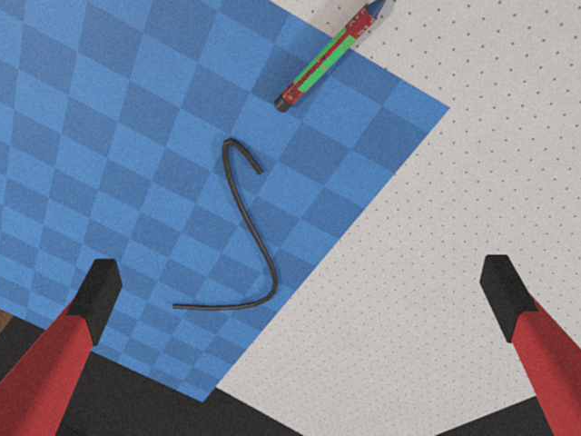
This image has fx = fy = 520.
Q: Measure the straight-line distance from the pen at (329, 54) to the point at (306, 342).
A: 267 millimetres
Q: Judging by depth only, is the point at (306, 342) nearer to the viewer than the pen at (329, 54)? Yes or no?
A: no
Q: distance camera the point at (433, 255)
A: 357 millimetres
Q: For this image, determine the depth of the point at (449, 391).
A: 453 millimetres
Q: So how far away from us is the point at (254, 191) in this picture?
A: 355 millimetres
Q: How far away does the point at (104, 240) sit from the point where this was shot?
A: 424 millimetres
